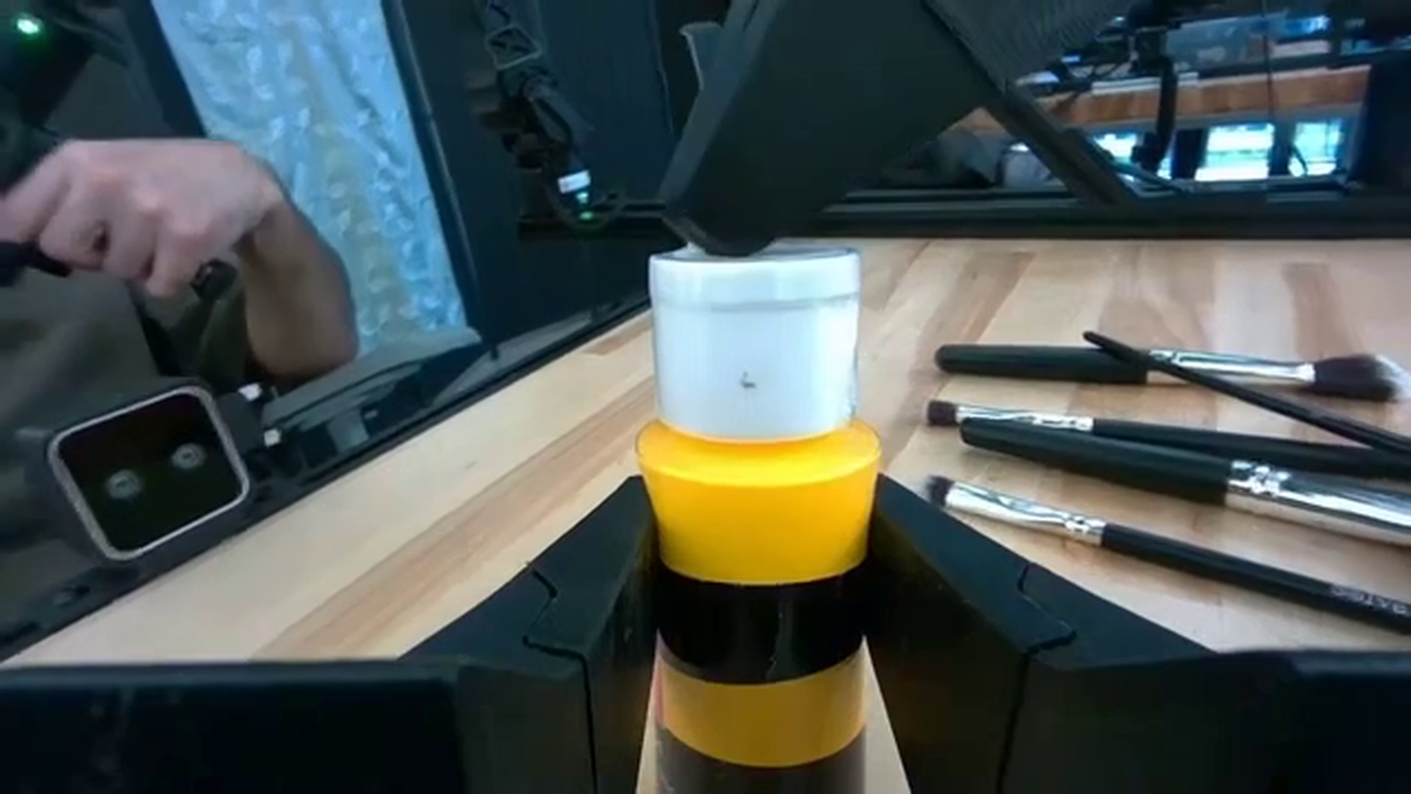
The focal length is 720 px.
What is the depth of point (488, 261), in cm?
301.9
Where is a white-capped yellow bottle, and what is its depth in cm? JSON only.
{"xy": [757, 453], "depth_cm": 8.7}
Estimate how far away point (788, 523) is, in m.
0.084
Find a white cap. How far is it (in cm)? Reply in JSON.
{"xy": [752, 312], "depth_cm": 8.1}
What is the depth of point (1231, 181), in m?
0.431
